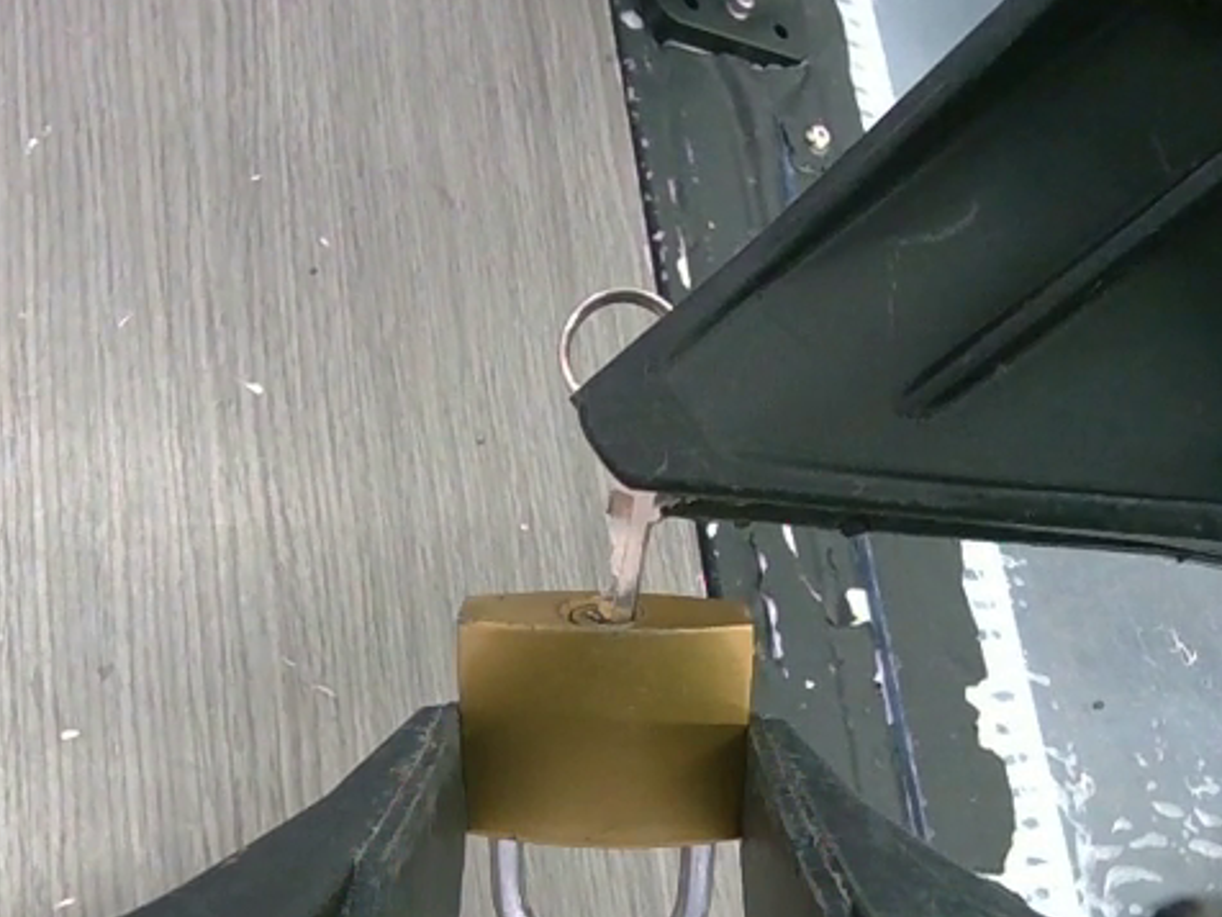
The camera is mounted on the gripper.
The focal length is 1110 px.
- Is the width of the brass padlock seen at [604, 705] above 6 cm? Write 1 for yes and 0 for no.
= 0
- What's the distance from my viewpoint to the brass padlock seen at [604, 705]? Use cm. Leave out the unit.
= 13.2
